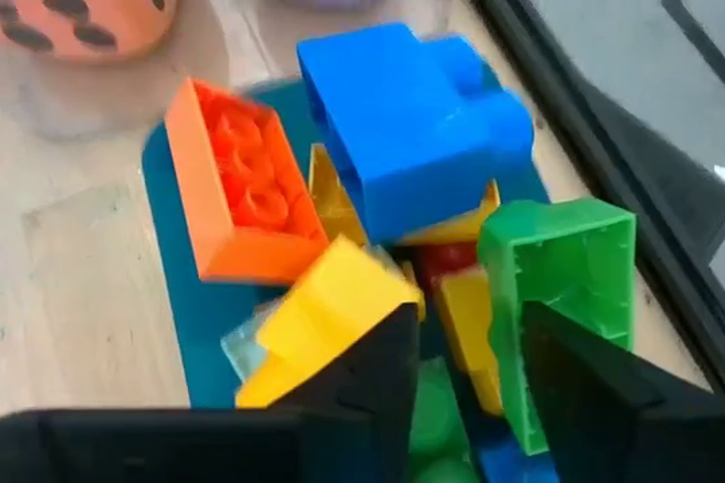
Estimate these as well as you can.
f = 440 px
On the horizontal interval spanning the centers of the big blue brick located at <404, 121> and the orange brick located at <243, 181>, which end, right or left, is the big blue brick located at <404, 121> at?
right
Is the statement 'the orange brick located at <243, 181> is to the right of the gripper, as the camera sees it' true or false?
false
